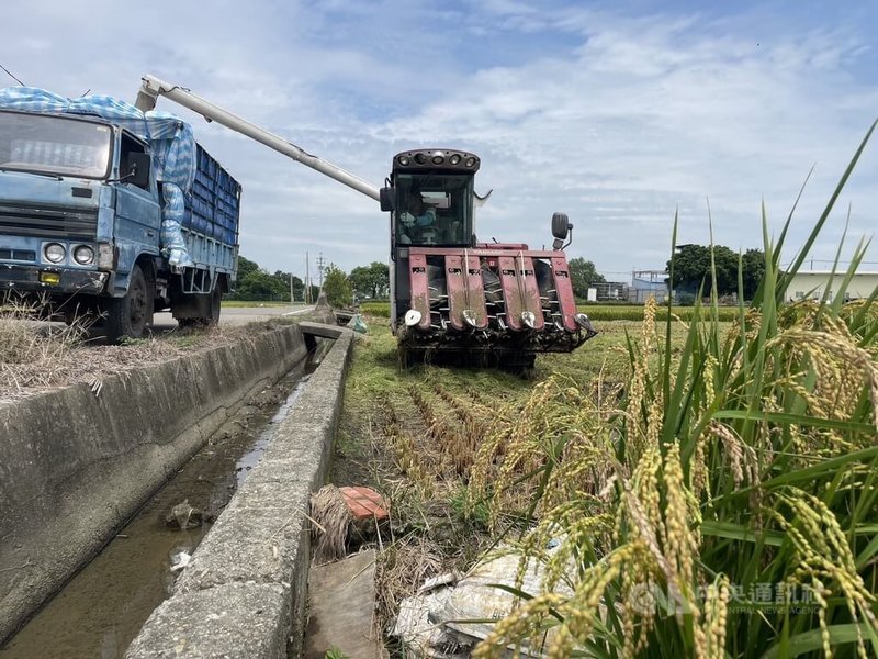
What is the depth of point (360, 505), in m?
2.88
